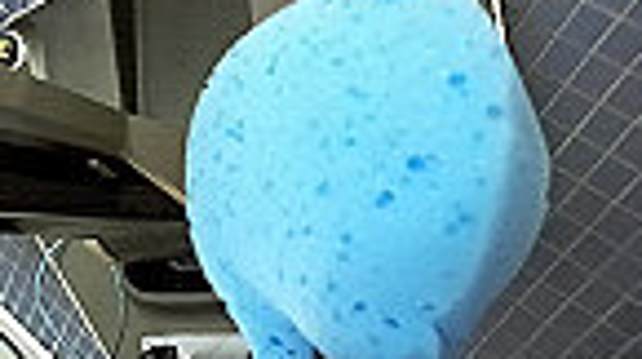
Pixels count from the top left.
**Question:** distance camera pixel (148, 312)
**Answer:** Looks like 44.5 cm.

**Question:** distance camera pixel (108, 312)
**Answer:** Looks like 46.3 cm.

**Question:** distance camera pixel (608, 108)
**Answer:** Looks like 59.2 cm.

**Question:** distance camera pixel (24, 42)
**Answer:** Looks like 49.6 cm.

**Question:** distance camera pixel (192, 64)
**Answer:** Looks like 46.4 cm.

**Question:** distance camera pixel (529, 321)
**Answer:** Looks like 66.3 cm.

